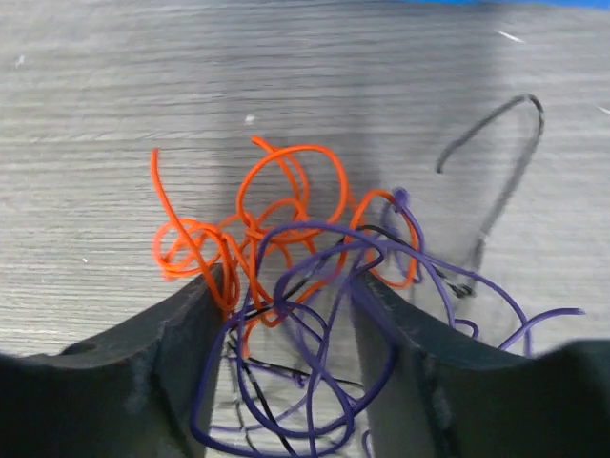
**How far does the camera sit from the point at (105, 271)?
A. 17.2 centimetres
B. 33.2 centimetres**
A

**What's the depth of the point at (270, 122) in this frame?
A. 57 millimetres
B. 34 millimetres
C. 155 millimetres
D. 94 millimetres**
C

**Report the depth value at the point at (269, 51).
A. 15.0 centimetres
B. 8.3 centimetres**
A

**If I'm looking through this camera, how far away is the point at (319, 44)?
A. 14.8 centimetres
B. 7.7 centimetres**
A

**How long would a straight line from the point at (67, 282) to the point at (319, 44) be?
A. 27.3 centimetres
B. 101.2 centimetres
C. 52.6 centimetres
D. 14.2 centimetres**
D

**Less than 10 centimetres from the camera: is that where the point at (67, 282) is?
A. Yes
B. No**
B

